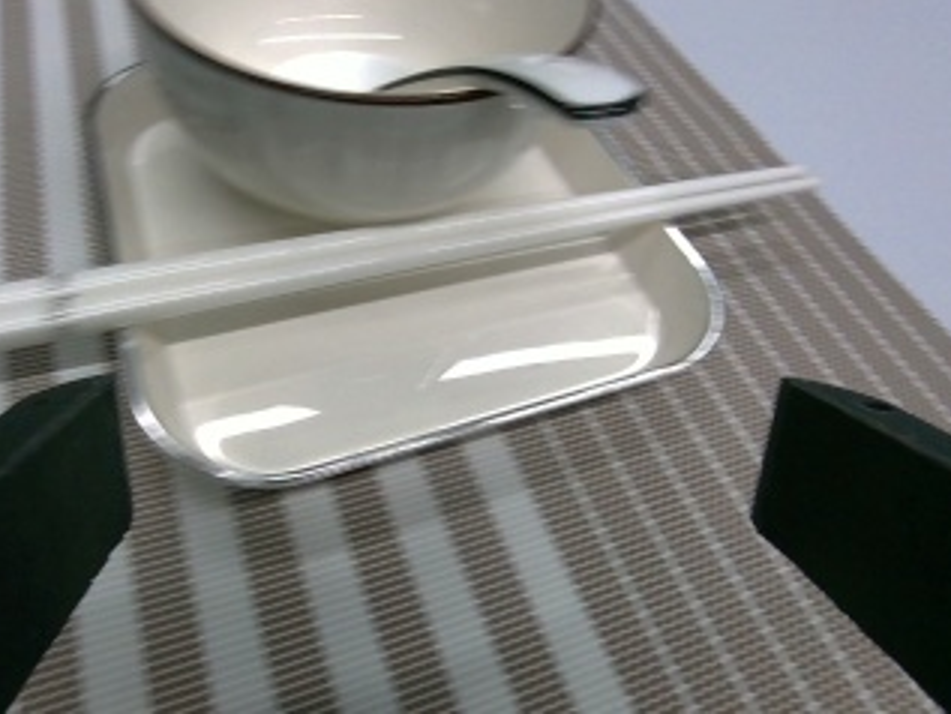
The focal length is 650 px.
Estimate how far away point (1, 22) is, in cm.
23.8
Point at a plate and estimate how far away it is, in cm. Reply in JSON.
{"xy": [298, 388], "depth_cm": 16.3}
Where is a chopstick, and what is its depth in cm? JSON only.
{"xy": [100, 301], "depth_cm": 14.4}
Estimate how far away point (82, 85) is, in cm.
22.3
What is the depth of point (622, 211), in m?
0.19
